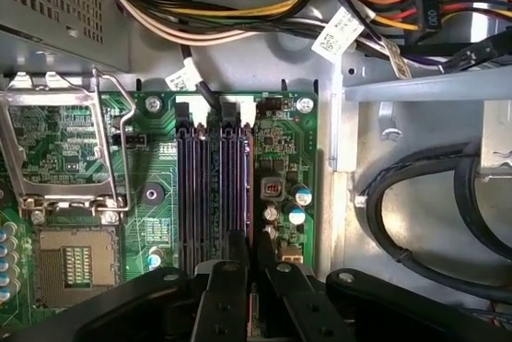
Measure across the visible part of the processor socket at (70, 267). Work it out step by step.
True size ≈ 4.0 cm
Edges: (35, 268), (117, 266)
Apparent size = sqrt((117 - 35)^2 + (268 - 266)^2) = 82 px
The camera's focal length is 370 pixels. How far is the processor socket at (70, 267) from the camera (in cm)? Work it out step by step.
Depth = focal length * true size / apparent size = 370 * 4.0 / 82 = 18.0 cm
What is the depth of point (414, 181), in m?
0.195
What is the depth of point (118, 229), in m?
0.177
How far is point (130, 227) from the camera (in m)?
0.178
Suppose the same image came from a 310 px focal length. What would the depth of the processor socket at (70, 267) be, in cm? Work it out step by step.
Depth = focal length * true size / apparent size = 310 * 4.0 / 82 = 15.1 cm
